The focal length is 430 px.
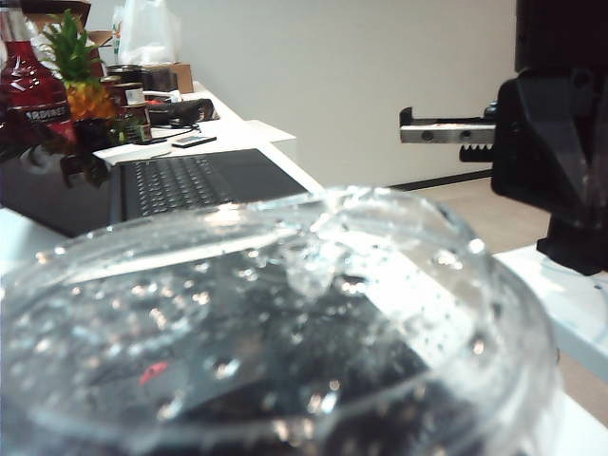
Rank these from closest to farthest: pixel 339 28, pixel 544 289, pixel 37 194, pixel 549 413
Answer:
pixel 549 413 → pixel 544 289 → pixel 37 194 → pixel 339 28

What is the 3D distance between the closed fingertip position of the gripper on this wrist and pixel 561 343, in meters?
0.284

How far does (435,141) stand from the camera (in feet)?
0.813

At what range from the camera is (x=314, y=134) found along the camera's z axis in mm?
2064

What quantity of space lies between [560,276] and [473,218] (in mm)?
2039

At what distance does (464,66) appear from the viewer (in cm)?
224.8

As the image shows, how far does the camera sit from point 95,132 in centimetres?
67.3

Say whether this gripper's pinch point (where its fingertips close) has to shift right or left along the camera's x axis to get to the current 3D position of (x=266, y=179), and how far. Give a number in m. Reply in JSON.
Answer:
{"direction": "left", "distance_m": 0.050}

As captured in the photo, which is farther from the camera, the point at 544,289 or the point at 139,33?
the point at 139,33

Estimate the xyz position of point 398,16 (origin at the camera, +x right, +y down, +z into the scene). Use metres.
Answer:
(0.395, -0.972, 1.981)

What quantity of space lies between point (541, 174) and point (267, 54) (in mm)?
1779

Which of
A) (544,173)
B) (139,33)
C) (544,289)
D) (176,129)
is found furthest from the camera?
(139,33)

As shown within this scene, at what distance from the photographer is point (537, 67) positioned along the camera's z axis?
22.0cm

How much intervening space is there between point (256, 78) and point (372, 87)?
0.589 metres

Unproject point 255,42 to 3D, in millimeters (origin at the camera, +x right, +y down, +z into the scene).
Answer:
(-232, -761, 1763)

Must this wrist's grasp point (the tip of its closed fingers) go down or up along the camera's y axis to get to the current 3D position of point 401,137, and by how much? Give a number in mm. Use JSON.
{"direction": "up", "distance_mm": 92}

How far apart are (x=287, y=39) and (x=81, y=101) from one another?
128.8 cm

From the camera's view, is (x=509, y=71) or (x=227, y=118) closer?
(x=227, y=118)

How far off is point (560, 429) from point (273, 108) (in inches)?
72.53

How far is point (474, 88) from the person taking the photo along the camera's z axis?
2337 millimetres

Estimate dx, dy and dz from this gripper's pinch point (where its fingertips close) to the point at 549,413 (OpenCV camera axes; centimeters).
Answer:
(13.4, 5.9, 13.3)

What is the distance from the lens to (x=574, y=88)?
19.5cm

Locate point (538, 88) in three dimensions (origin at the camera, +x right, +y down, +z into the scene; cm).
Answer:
(10.4, -6.5, 20.0)

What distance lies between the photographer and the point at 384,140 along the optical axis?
88.31 inches

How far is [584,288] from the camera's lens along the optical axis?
344 millimetres

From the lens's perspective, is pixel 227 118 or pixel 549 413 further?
pixel 227 118

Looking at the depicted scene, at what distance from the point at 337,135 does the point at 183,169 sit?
62.95 inches
